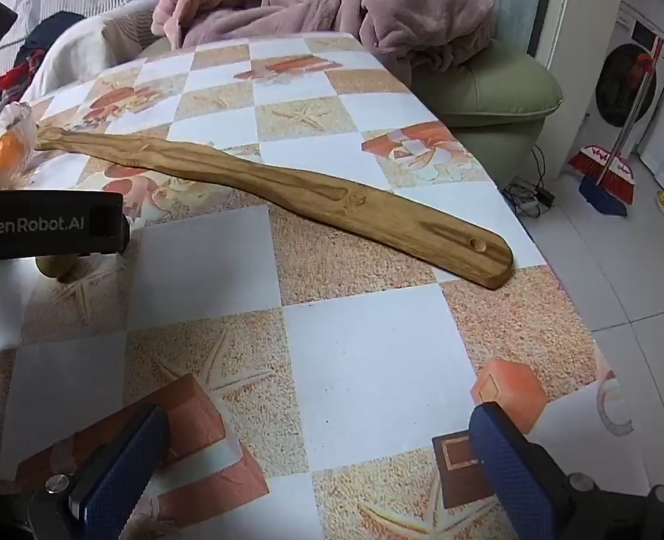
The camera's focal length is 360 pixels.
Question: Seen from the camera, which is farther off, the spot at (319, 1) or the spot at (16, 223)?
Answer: The spot at (319, 1)

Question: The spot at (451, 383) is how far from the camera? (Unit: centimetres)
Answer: Approx. 11.8 centimeters

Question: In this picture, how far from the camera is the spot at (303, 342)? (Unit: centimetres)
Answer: Approx. 12.8 centimeters

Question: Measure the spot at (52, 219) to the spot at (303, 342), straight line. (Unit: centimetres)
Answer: Approx. 10.1 centimeters

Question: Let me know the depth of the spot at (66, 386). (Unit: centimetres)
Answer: Approx. 10.9 centimeters

